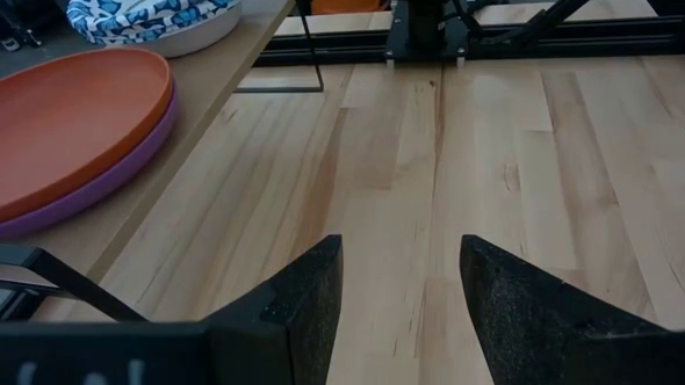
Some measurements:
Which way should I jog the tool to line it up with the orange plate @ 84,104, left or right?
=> Left
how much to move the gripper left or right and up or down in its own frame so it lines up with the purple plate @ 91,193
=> Left: 18.9 centimetres and down: 2.6 centimetres
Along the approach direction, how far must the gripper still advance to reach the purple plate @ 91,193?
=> 12.2 centimetres
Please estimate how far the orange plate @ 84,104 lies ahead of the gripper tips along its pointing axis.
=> 20.3 centimetres
